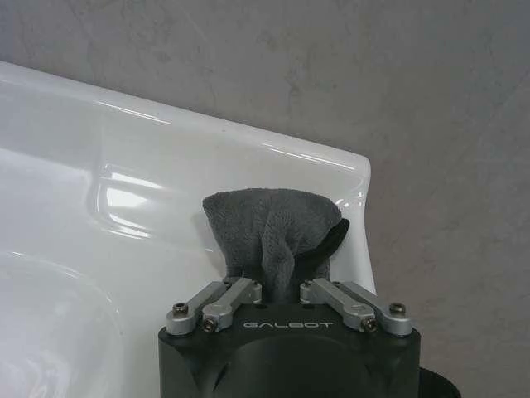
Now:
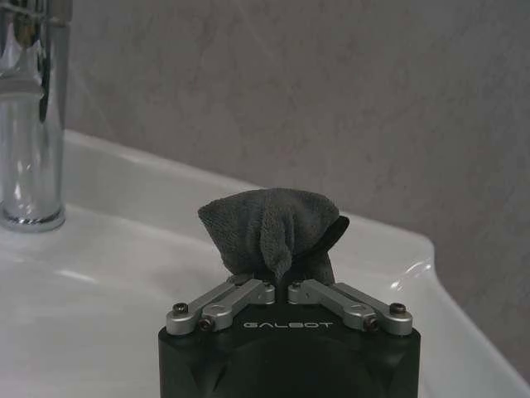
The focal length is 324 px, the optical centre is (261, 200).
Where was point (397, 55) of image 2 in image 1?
out of view
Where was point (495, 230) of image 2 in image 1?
[467, 157]
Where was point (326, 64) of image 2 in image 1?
out of view
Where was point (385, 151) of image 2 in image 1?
[288, 43]
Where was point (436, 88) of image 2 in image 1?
out of view
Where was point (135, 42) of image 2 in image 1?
out of view
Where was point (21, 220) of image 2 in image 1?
out of view
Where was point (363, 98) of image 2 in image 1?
out of view
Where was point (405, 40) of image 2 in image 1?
out of view
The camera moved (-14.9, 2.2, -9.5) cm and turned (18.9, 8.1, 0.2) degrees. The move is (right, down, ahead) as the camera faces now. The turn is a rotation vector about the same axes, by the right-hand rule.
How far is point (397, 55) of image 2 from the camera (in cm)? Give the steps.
Match in image 1: out of view, so can't triangulate
Depth by eye ≈ 31.0 cm
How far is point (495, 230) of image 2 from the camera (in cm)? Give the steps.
Match in image 1: (467, 157)
Lens distortion: small
With the camera's turn undone = (467, 157) rotated by (-18.9, -8.1, -0.2) degrees = (409, 264)
Disparity in x = 409 - 495 = -86 px
Pixels from centre = 409 - 261 = 148 px
Depth = (focal length * move right - pixels from centre * move ahead) / disparity = (324 * (-14.9) - 148 * (-9.5)) / (-86) = (-4827.6 - (-1406)) / (-86) = -3421.6 / (-86) = 39.8 cm
